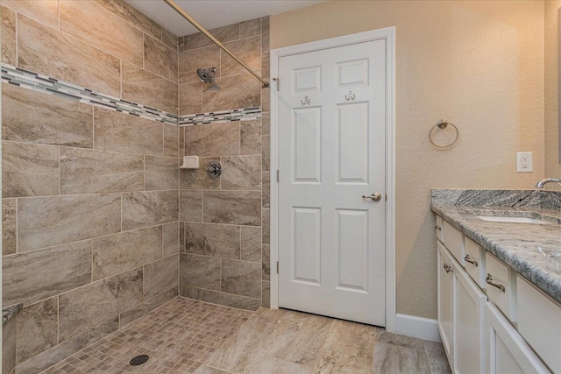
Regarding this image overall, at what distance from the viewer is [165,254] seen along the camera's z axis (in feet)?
8.56

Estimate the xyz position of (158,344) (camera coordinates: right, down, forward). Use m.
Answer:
(-0.84, 1.09, 2.00)

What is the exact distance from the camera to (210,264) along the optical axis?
2635mm

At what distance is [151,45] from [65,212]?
1.53 m

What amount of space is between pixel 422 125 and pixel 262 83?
1285 millimetres

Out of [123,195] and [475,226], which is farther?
[123,195]

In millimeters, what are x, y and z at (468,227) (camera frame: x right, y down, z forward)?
(771, 165, 1190)

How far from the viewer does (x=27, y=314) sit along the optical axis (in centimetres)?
166

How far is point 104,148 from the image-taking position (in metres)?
2.09

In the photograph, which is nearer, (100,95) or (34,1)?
(34,1)

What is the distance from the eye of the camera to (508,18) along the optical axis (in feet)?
5.99

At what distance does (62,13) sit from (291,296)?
254cm

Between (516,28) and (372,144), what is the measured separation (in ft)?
3.61

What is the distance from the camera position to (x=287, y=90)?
237 cm

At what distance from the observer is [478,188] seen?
6.22ft

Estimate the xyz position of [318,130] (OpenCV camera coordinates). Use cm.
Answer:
(30, -44, 228)

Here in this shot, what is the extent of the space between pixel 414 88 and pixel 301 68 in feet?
2.83

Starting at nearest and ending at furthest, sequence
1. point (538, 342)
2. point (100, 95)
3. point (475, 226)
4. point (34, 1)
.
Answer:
point (538, 342), point (475, 226), point (34, 1), point (100, 95)

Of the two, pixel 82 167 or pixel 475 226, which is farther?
pixel 82 167

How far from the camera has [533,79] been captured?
179cm

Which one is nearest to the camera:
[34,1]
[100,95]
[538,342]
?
[538,342]

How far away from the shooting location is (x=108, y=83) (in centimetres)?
211

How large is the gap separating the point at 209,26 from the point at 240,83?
61cm
